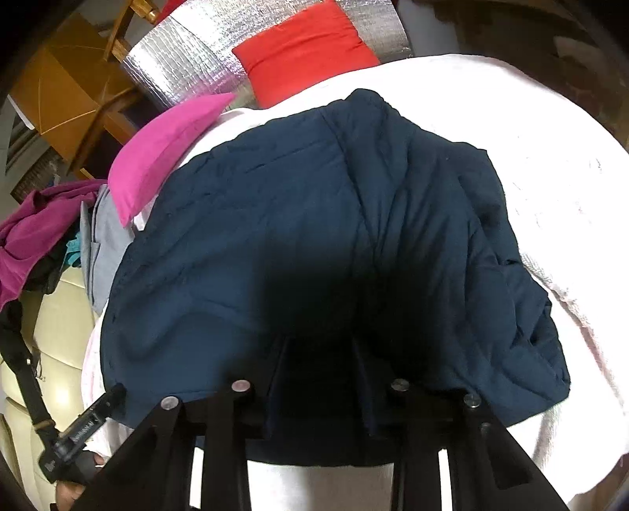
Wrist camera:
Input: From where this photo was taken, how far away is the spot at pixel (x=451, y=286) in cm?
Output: roughly 9.3 cm
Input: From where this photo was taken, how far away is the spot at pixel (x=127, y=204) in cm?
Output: roughly 40.4 cm
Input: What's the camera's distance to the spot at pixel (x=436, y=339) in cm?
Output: roughly 8.9 cm
